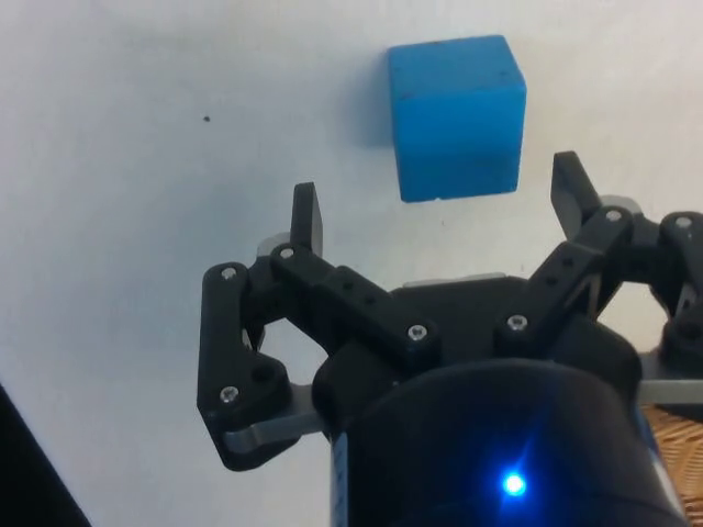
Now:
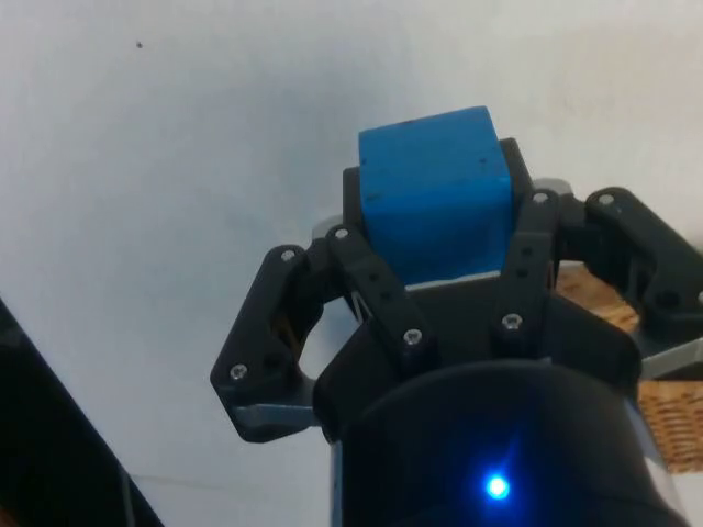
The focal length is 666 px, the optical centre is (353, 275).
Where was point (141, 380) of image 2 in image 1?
[140, 457]
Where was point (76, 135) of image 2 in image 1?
[116, 208]
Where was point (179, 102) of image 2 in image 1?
[241, 183]
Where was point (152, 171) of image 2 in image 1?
[195, 250]
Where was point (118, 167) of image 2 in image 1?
[158, 243]
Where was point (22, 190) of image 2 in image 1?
[41, 260]
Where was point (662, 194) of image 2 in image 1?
out of view
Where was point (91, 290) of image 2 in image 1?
[102, 366]
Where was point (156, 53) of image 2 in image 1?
[225, 131]
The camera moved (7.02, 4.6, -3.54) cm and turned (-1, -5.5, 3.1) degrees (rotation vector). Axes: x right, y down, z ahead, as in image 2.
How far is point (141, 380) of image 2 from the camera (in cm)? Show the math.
In image 1: (140, 457)
Lens distortion: small
With the camera's turn undone = (140, 457) rotated by (1, 5.5, -3.1) degrees = (219, 449)
Parallax in x = 219 − 141 = 78 px
Pixels from centre = 219 − 353 = -134 px
Depth = (focal length × move right − pixels from centre × move ahead) / parallax = (666 × 7.02 − (-134) × (-3.54)) / 78 = (4675.32 − 474.36) / 78 = 4200.96 / 78 = 53.9 cm
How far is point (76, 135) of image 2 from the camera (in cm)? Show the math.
In image 1: (116, 208)
Lens distortion: small
With the camera's turn undone = (116, 208) rotated by (1, 5.5, -3.1) degrees = (182, 209)
Parallax in x = 182 − 76 = 106 px
Pixels from centre = 182 − 353 = -171 px
Depth = (focal length × move right − pixels from centre × move ahead) / parallax = (666 × 7.02 − (-171) × (-3.54)) / 106 = (4675.32 − 605.34) / 106 = 4069.98 / 106 = 38.4 cm
